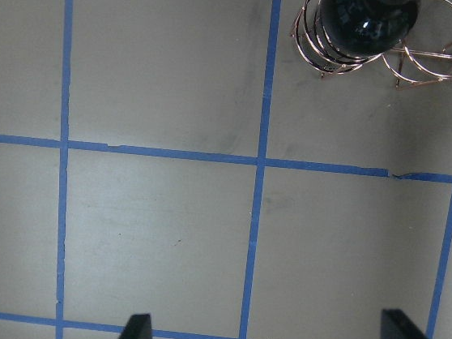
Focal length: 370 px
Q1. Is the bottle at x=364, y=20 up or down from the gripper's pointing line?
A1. To aim directly at the bottle at x=364, y=20, the end effector must shift, in its own frame, up.

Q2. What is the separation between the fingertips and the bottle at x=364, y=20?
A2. From the fingertips, the distance to the bottle at x=364, y=20 comes to 21.8 cm.

